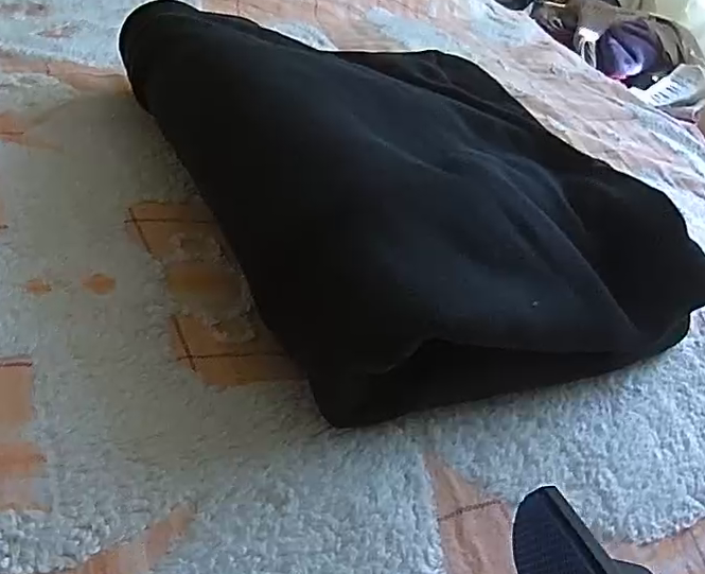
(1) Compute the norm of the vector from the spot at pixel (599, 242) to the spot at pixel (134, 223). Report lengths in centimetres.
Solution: 18.6 centimetres.
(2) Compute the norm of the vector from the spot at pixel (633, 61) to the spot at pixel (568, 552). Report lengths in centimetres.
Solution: 164.6 centimetres.
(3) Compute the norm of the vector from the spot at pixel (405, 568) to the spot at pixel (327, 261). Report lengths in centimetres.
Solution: 8.7 centimetres.
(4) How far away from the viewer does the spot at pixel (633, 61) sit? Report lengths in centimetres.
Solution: 146.5 centimetres.
